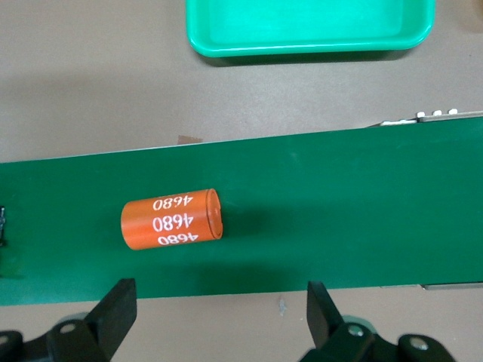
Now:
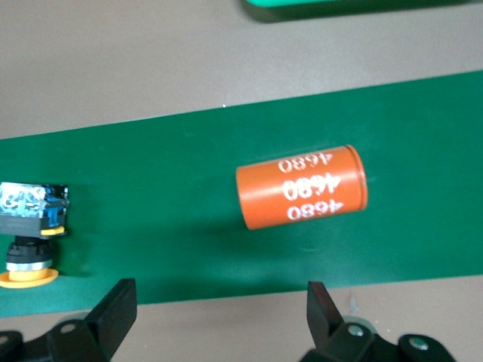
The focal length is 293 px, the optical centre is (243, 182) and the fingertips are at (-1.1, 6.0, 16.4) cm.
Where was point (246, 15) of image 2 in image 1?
[199, 58]
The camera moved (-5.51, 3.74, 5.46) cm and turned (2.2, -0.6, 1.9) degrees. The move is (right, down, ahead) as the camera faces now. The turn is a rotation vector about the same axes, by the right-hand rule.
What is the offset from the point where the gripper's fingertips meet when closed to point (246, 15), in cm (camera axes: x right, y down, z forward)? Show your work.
Same point in image 1: (199, 58)
Lens distortion: small
Corrected for the turn = (199, 58) rotated by (-2.2, 0.6, -1.9) degrees = (199, 73)
Parallax in y = 73 − 15 = 58 px
Pixels from centre = 73 − 182 = -109 px
Depth = (focal length × move down − pixels from centre × move ahead) ÷ parallax = (293 × 3.74 − (-109) × 5.46) ÷ 58 = (1095.82 − (-595.14)) ÷ 58 = 1690.96 ÷ 58 = 29.2 cm
Right of the camera ≈ 0.3 cm
Down from the camera ≈ -16.8 cm
Offset = (right, down, depth) − fingertips = (0.3, -16.8, 29.2) − (-1.1, 6.0, 16.4) = (1.4, -22.8, 12.8) cm
Would closing now pinch that exact spot? no
